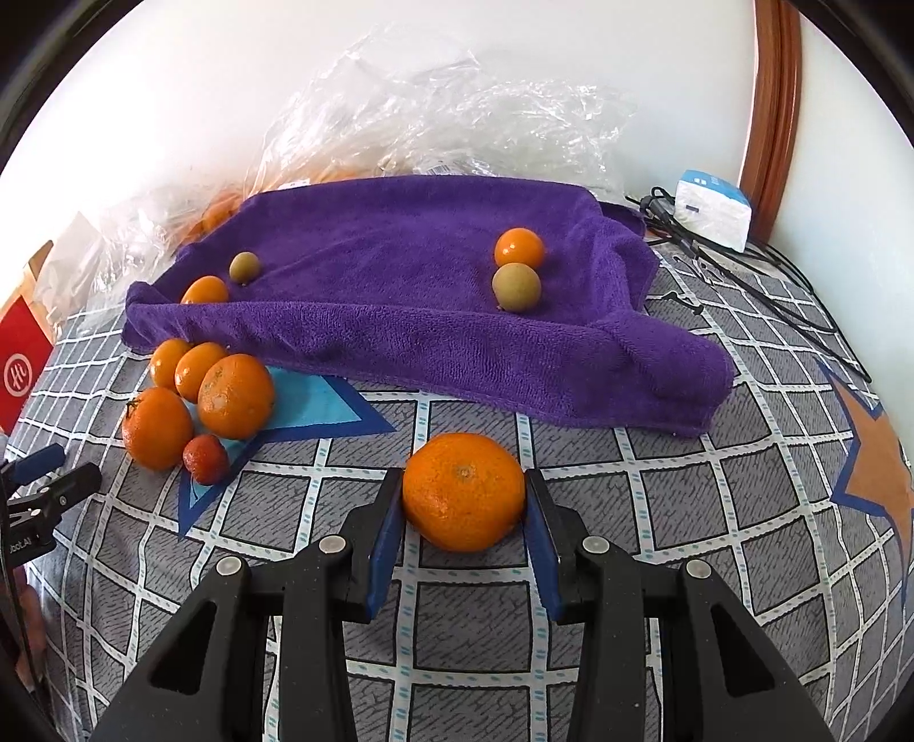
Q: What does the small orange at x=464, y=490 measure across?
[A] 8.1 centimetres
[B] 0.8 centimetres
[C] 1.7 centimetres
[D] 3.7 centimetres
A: [D]
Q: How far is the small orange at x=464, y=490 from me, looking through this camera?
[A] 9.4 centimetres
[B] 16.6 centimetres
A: [A]
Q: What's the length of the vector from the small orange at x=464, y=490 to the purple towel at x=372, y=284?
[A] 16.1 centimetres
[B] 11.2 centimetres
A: [A]
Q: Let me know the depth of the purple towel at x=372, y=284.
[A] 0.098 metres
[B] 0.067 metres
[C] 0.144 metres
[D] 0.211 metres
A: [D]
